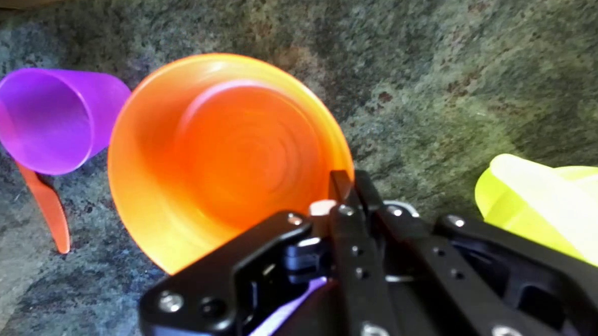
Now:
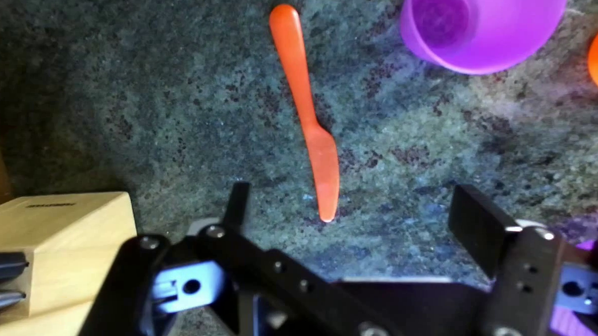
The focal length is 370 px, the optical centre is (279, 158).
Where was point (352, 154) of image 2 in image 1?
[72, 203]
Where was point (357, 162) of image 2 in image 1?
[77, 208]
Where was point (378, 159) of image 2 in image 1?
[92, 207]
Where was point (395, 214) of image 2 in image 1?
[114, 247]
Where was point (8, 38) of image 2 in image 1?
out of view
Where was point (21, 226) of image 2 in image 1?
out of view
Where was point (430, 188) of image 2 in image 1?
hidden
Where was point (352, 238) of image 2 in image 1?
[88, 264]
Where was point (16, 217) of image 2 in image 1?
out of view
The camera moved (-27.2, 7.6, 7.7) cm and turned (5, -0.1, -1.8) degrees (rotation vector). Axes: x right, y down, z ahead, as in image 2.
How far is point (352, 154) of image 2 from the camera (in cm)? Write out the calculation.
Same point in image 1: (72, 203)
Lens distortion: small
With the camera's turn undone = (72, 203) rotated by (-5, 0.1, 1.8) degrees = (68, 229)
Disparity in x = 68 − 352 = -284 px
Pixels from centre = 68 − 279 = -211 px
Depth = (focal length × move right − pixels from centre × move ahead) / disparity = (370 × (-27.2) − (-211) × 7.7) / (-284) = (-10064 − (-1624.7)) / (-284) = -8439.3 / (-284) = 29.7 cm
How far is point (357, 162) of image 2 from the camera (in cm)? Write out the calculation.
Same point in image 1: (77, 208)
Lens distortion: small
With the camera's turn undone = (77, 208) rotated by (-5, 0.1, 1.8) degrees = (73, 235)
Disparity in x = 73 − 357 = -284 px
Pixels from centre = 73 − 279 = -206 px
Depth = (focal length × move right − pixels from centre × move ahead) / disparity = (370 × (-27.2) − (-206) × 7.7) / (-284) = (-10064 − (-1586.2)) / (-284) = -8477.8 / (-284) = 29.9 cm
